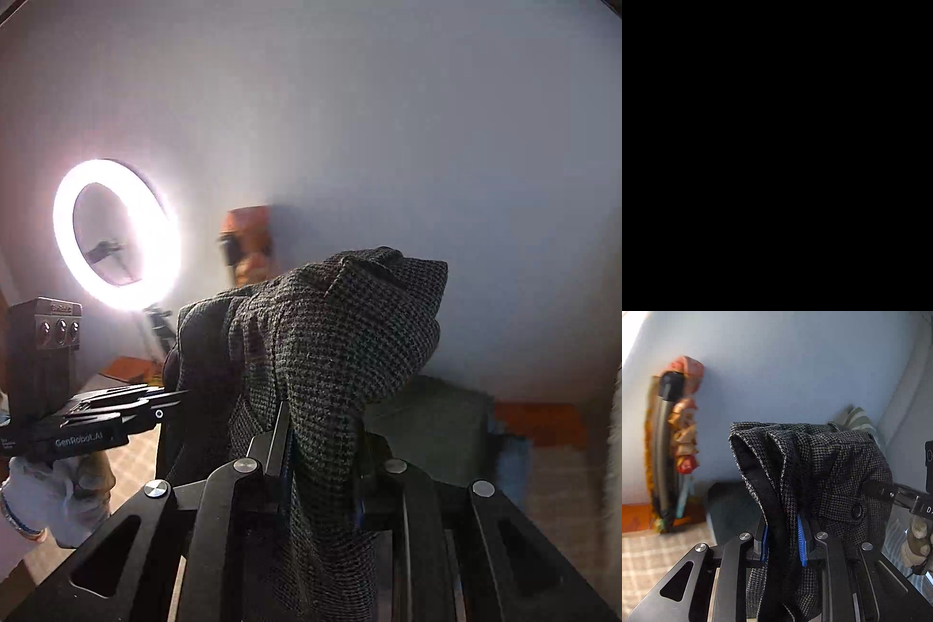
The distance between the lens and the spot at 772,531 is 3.8 inches.
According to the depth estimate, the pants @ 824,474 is 4.9 inches from the camera.
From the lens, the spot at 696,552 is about 2.5 inches away.
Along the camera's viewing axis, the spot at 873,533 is 5.1 inches out.
